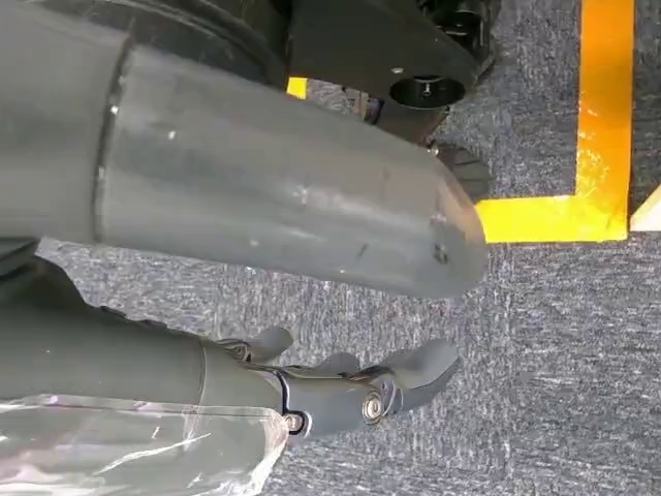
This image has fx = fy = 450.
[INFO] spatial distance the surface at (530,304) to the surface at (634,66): 0.33 m
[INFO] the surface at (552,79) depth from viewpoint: 0.60 m
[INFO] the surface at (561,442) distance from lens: 0.55 m
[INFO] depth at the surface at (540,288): 0.58 m
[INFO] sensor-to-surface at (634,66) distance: 0.56 m
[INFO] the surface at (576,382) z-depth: 0.55 m
